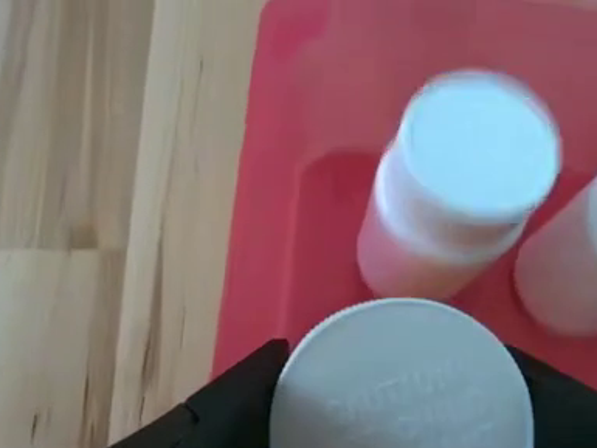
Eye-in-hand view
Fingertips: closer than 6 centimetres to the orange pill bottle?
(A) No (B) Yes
(B) Yes
